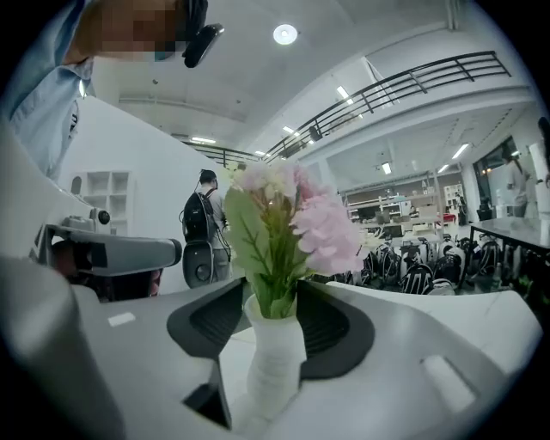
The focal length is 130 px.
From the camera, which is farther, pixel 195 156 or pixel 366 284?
pixel 195 156

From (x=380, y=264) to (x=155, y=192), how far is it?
121.63 inches

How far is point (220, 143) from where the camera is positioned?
20.470 feet

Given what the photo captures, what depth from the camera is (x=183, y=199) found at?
1690mm

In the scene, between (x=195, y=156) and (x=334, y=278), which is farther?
(x=195, y=156)

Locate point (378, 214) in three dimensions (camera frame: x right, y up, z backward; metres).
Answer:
(1.973, 0.032, -2.035)

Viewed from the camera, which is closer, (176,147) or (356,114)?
(176,147)

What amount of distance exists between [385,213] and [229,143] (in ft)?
24.366

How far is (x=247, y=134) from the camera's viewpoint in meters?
5.644

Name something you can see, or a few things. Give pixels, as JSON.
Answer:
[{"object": "ribbed white vase", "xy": [275, 362]}, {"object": "flowers", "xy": [292, 223]}]

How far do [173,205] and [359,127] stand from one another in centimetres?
340.4

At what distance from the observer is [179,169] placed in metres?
1.659

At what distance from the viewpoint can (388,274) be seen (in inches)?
47.95

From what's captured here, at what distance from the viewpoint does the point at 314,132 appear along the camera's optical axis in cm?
318.5

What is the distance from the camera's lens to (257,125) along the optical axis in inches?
188.95

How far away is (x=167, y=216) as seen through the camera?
1431 mm

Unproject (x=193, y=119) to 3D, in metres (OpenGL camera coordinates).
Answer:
(-3.431, 4.188, -4.360)

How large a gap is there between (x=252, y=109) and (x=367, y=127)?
4.523m
